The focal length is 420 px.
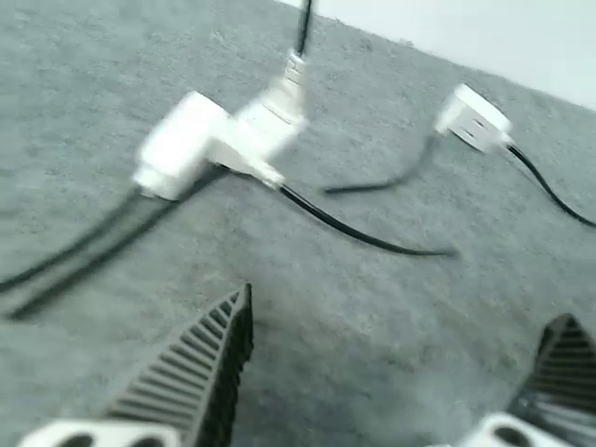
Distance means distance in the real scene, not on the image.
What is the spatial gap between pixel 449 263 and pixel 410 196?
0.171 ft

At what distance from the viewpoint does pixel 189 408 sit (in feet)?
0.261

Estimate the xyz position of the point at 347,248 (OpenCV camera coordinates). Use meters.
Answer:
(0.029, 0.013, 0.234)

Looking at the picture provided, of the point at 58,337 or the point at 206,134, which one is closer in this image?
the point at 58,337

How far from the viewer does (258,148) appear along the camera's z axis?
0.746ft

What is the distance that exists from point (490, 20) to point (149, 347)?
0.423 meters

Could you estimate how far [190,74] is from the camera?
276 mm

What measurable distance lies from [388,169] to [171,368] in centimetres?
23.1

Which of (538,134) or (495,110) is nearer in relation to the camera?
(495,110)

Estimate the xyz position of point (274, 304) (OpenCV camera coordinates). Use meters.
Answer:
(-0.010, 0.037, 0.198)

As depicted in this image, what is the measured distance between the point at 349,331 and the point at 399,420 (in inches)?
1.73

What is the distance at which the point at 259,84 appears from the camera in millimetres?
296

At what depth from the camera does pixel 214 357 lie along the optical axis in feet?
0.307

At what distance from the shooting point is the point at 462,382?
0.687ft

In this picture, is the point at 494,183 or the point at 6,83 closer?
the point at 6,83

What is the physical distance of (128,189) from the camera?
20.7cm

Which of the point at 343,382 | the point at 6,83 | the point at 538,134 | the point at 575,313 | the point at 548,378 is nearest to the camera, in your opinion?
the point at 548,378

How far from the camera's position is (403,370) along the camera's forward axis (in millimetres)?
202

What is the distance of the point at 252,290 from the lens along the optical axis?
0.198 meters

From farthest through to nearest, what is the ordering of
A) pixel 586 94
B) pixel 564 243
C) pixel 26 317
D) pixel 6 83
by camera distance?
pixel 586 94
pixel 564 243
pixel 6 83
pixel 26 317

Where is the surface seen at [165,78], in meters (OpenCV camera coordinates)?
(-0.082, -0.093, 0.265)

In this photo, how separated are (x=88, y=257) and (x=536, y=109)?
448mm

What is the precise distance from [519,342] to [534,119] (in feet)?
0.900
